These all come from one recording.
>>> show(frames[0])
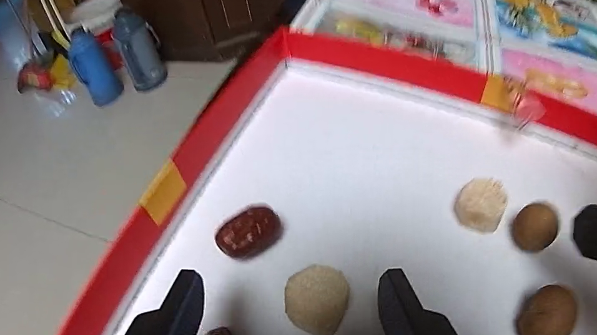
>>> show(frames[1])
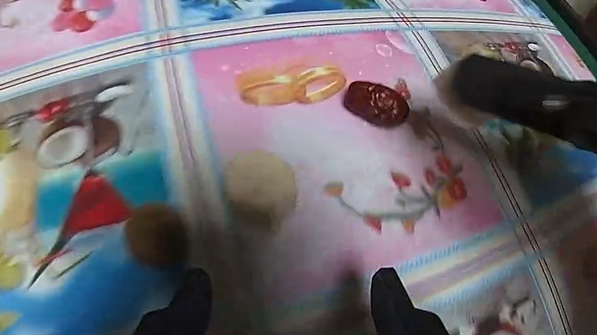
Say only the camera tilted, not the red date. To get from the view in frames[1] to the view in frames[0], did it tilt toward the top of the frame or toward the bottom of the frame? Toward the top of the frame.
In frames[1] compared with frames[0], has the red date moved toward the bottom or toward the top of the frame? Toward the top.
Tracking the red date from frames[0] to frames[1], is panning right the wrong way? No.
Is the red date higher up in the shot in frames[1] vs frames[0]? Yes.
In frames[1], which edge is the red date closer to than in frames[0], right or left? Right.
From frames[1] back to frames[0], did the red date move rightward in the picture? No.
